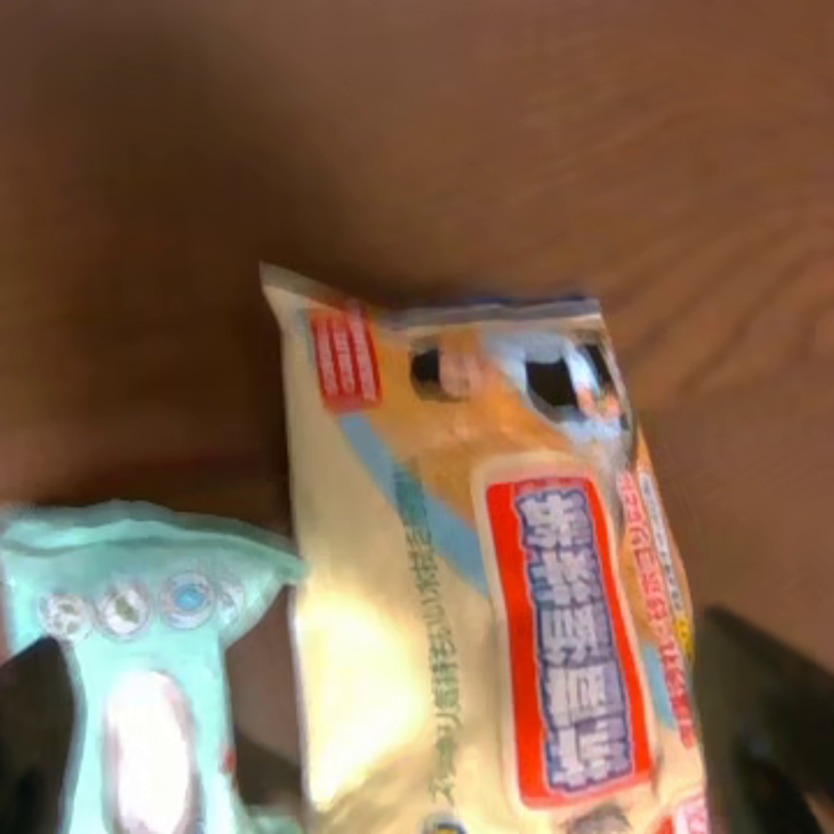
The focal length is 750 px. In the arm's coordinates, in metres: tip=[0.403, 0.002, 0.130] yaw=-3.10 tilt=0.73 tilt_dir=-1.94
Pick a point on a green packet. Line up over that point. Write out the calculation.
Green packet: at (147, 582)
Spot straight below the gripper: (228, 640)
Error right in the image ~ -0.020 m
Error up in the image ~ 0.014 m
Image right, in the arm's axes = (cos(yaw), sin(yaw)) = (cos(-3.10), sin(-3.10)) = (-0.999, -0.042)
Image up, in the arm's axes = (-sin(yaw), cos(yaw)) = (0.042, -0.999)
Move = error right * image right + error up * image up = -0.020 * (-0.999, -0.042) + 0.014 * (0.042, -0.999) = (0.021, -0.013) m
New position = tip + move = (0.403, 0.002) + (0.021, -0.013) = (0.424, -0.011) m
Length of the move = sqrt(0.021**2 + (-0.013)**2) = 0.025 m
Lined up already (within 0.02 m)? 0.025 >= 0.02, so no
